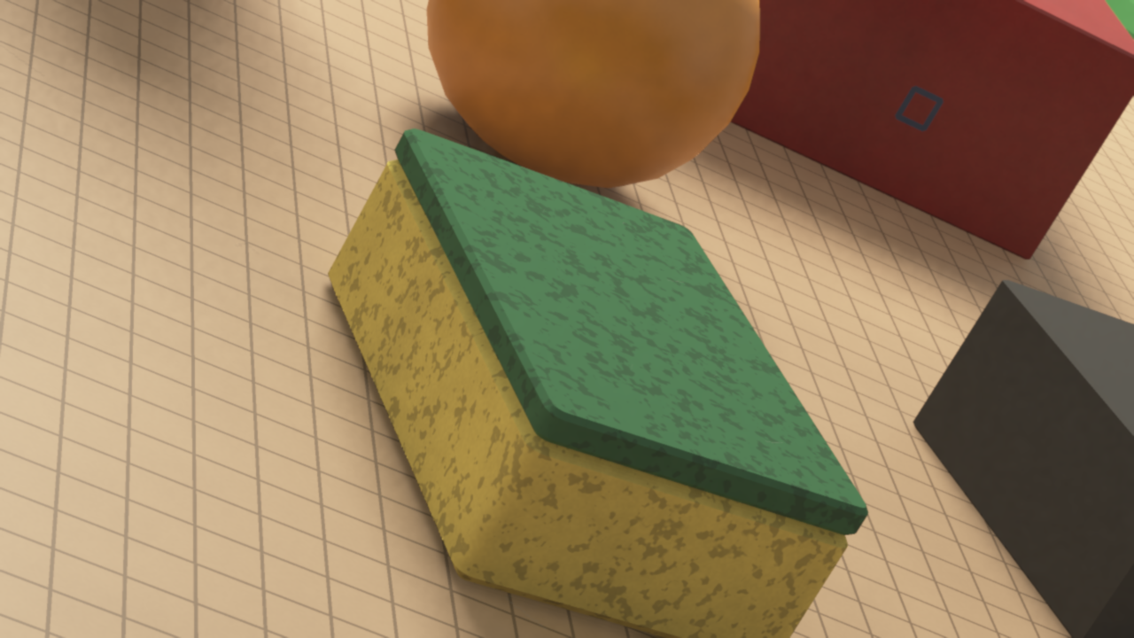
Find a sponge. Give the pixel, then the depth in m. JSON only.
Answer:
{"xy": [587, 401], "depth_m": 0.510}

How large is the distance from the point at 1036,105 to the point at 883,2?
0.052m

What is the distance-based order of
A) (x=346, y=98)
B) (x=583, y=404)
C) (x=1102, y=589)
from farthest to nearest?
(x=346, y=98)
(x=1102, y=589)
(x=583, y=404)

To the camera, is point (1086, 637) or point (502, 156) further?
point (502, 156)

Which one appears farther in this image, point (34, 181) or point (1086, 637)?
point (1086, 637)

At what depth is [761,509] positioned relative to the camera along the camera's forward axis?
0.523 m

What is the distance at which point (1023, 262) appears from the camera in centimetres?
84.1

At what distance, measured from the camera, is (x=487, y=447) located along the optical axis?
0.515m

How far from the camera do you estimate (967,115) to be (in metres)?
0.822

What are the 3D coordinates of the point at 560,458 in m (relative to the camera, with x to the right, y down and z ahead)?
(-0.001, 0.023, 0.505)

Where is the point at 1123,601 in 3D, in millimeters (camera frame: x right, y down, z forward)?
(111, 56, 620)

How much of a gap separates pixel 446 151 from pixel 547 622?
105 mm

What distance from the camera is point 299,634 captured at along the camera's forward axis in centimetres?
47.2

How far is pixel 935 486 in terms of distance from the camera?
2.169ft

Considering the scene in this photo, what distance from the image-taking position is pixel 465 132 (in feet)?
2.319

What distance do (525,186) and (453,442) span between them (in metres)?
0.076

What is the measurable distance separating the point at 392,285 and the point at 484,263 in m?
0.031

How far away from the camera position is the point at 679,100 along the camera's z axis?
676mm
